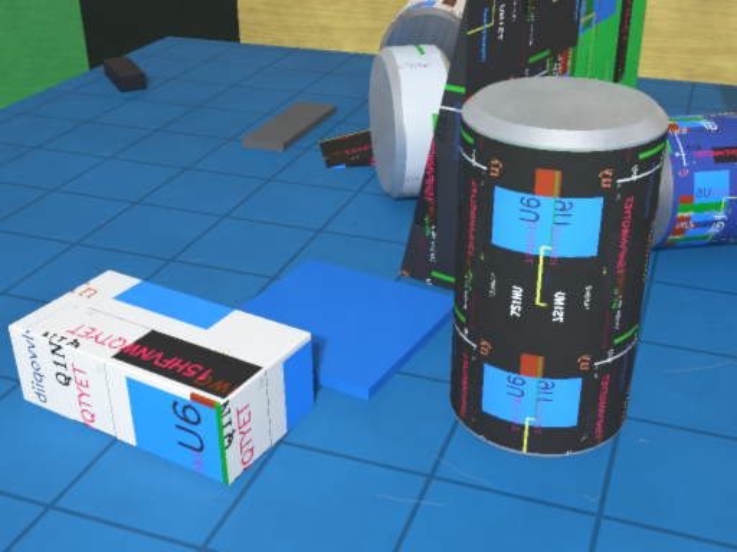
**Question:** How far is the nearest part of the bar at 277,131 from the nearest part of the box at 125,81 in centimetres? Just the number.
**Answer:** 13.5

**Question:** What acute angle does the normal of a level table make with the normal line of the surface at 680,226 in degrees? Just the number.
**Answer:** 72

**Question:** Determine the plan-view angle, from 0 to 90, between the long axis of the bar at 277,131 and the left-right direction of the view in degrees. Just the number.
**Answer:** 69

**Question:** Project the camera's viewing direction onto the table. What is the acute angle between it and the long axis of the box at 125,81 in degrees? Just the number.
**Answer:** 26

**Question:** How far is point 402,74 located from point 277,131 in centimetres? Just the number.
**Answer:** 16.1

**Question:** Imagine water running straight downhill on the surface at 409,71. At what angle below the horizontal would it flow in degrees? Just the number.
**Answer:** 32

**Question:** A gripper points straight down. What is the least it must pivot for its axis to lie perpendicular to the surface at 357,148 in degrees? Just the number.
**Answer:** 11

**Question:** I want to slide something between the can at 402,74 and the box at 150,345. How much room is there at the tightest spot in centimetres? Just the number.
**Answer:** 16.9

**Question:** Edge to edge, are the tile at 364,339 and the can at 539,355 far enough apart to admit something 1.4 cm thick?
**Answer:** Yes.

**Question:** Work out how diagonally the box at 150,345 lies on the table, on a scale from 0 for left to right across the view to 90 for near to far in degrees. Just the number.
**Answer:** 31

